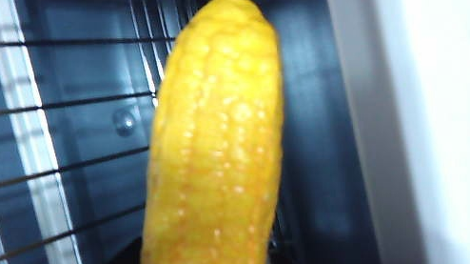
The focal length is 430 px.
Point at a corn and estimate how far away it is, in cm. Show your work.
Position in the image: (213, 176)
Edge pixels: (148, 191), (276, 201)
Size in the image = sqrt((276 - 148)**2 + (201 - 191)**2) = 128 px
Physical size ~ 3.0 cm
Distance = focal length * physical size / size in the image = 430 * 3.0 / 128 = 10.1 cm
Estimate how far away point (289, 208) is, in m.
0.31
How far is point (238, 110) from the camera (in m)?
0.10
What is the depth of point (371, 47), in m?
0.08
